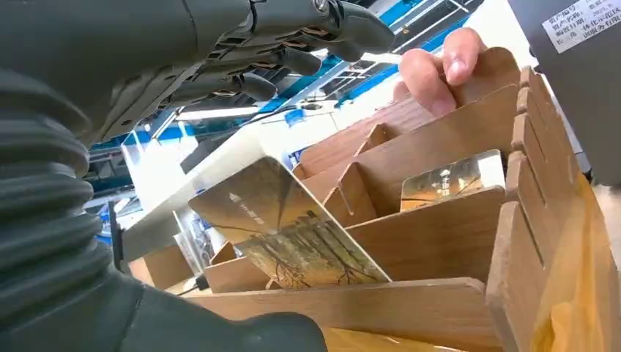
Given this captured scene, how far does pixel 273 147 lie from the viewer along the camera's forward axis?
498 mm
